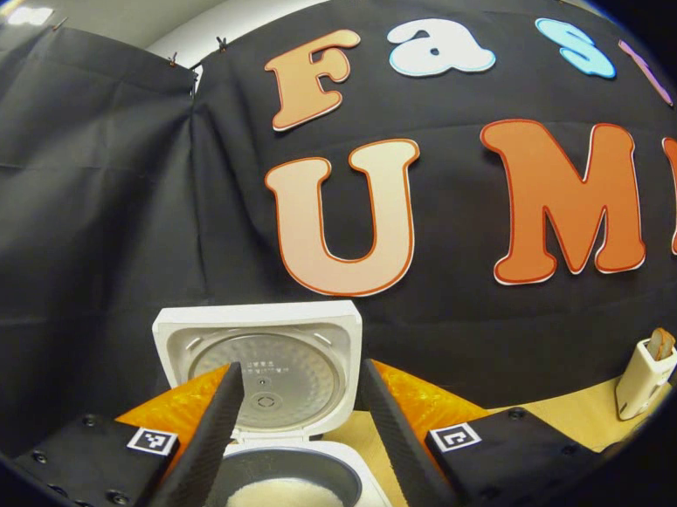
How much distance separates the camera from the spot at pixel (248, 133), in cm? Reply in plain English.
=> The spot at pixel (248, 133) is at a depth of 69.0 cm.
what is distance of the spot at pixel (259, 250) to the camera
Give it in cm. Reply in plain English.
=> From the viewpoint of this photo, the spot at pixel (259, 250) is 70.8 cm away.
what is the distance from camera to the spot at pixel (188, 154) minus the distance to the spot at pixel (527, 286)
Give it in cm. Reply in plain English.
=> The spot at pixel (188, 154) is more remote from the camera than the spot at pixel (527, 286) by 36.7 cm.
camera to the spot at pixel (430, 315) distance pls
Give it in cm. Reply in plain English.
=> The spot at pixel (430, 315) lies at roughly 47.2 cm from the camera.
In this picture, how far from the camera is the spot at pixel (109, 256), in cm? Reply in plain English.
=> The depth of the spot at pixel (109, 256) is 50.5 cm.
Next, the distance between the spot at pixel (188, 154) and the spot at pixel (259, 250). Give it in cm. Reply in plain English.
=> A string stretched from the spot at pixel (188, 154) to the spot at pixel (259, 250) would measure 46.5 cm.
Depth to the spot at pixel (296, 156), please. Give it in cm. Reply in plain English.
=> The photo places the spot at pixel (296, 156) at a depth of 57.9 cm.
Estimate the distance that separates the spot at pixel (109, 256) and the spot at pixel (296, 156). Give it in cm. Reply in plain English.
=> The direct distance between the spot at pixel (109, 256) and the spot at pixel (296, 156) works out to 52.7 cm.
